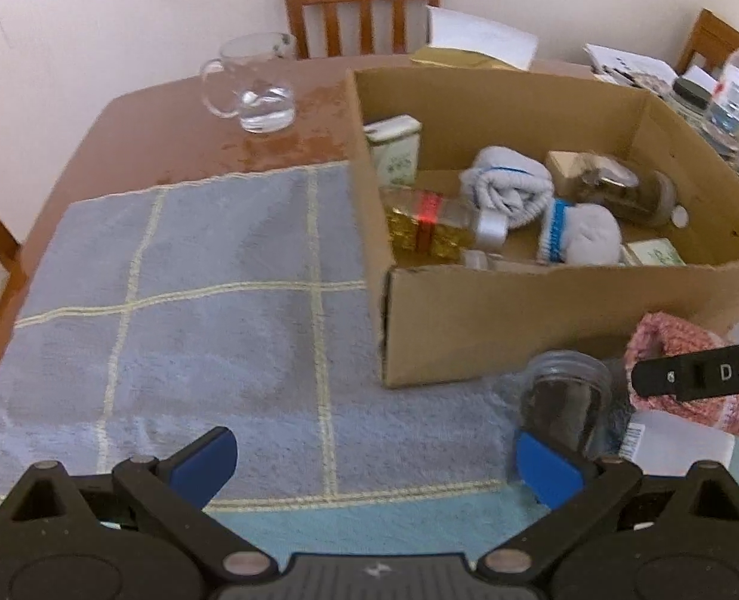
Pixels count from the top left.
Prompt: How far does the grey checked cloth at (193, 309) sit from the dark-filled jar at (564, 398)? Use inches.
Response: Somewhere around 9.7 inches.

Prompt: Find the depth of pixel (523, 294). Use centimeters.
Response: 19.2 centimeters.

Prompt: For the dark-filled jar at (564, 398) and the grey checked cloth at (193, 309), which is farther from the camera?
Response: The grey checked cloth is deeper.

